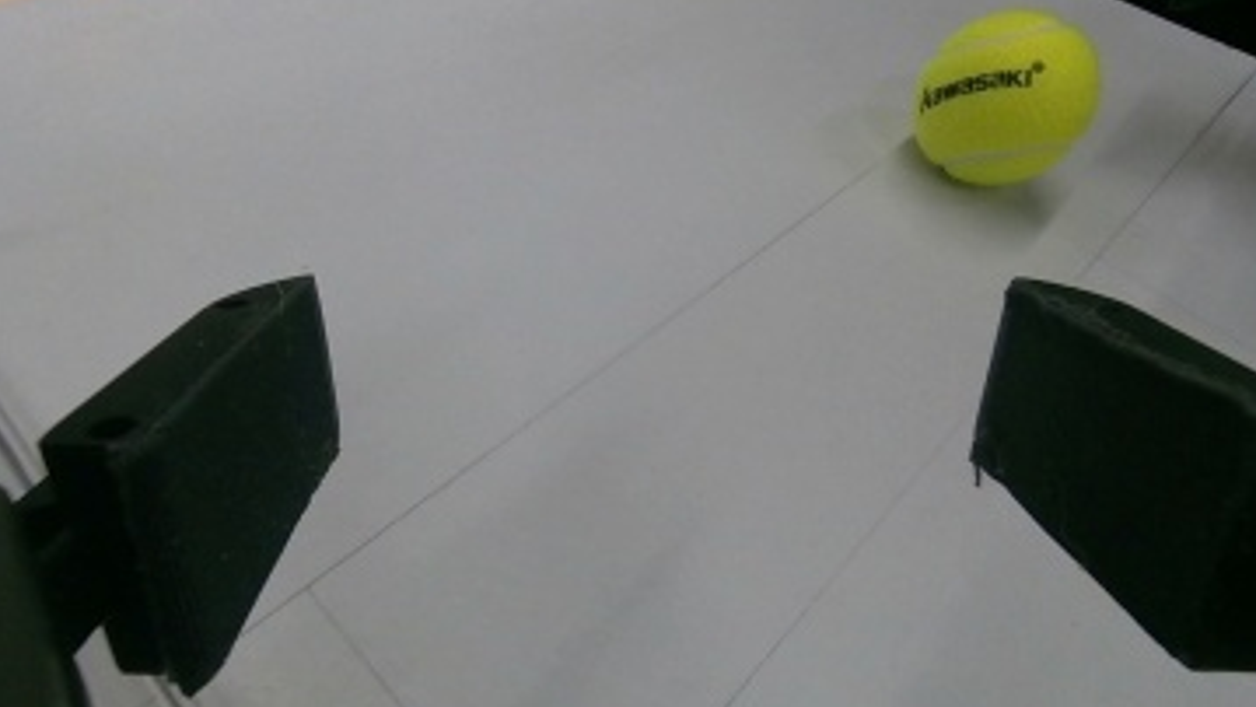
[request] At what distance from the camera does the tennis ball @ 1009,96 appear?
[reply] 0.280 meters
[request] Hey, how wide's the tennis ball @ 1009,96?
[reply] 0.063 meters
